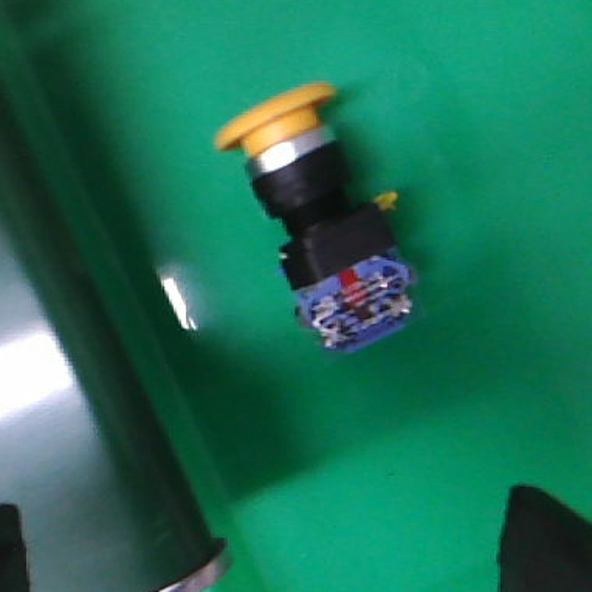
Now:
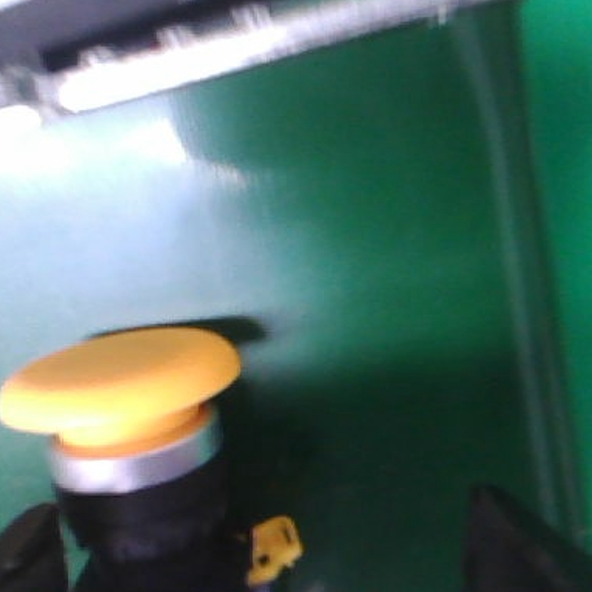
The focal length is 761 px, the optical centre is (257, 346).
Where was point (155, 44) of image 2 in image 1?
out of view
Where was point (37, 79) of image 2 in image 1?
out of view
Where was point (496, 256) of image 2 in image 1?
out of view
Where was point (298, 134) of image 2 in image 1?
out of view
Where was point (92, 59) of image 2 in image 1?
out of view
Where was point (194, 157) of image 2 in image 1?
out of view
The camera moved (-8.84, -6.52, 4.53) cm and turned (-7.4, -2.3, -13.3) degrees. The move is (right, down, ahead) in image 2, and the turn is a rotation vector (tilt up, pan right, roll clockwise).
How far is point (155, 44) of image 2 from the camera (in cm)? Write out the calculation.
In image 1: out of view, so can't triangulate
Depth: about 13.7 cm
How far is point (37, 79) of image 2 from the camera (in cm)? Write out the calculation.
In image 1: out of view, so can't triangulate
Depth: about 14.2 cm
